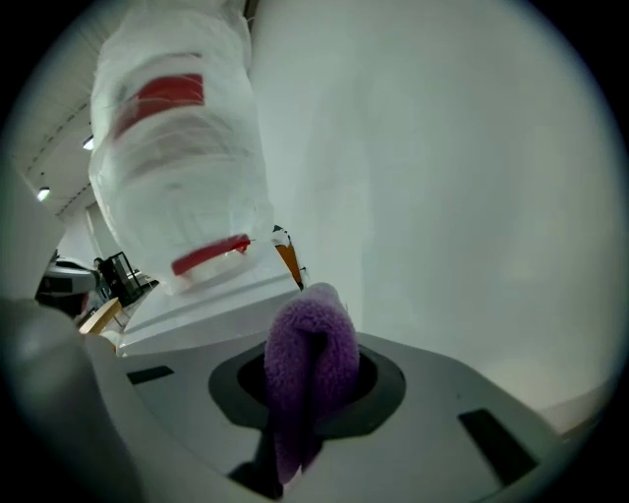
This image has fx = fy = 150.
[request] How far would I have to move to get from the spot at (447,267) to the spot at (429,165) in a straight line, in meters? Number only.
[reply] 0.185
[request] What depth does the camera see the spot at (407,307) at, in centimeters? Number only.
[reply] 34.0
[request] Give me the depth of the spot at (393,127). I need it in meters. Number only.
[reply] 0.216
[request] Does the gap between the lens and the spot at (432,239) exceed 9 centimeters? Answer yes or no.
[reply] Yes
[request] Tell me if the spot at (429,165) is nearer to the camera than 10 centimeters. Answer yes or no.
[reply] No
